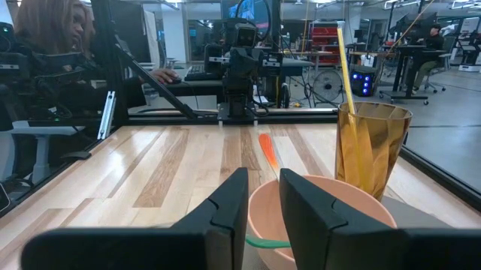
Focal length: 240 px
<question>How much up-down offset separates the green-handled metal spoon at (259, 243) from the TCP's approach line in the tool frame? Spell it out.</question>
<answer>down by one hundred ten millimetres</answer>
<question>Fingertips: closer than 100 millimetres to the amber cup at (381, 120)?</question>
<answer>no</answer>
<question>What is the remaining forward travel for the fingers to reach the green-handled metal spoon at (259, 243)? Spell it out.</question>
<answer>seventy-four millimetres</answer>
